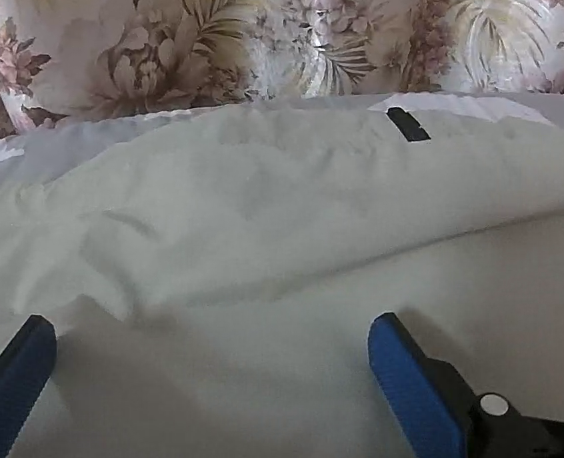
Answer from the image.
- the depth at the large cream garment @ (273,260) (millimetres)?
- Approx. 137 mm.
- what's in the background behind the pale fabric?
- there's a floral patterned material with flowers and leaves behind it.
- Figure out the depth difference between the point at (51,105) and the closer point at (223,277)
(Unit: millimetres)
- Approx. 134 mm.
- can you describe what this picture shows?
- a large, wrinkled piece of pale cream fabric with a small dark strip near its top edge is spread out in front of two blue gripper fingers.
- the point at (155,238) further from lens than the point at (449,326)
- Yes.
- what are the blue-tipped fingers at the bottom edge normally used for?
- gripping and picking things up
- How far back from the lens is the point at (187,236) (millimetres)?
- Approx. 144 mm.
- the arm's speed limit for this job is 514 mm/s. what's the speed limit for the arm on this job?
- the arm's speed limit is 514 mm/s.
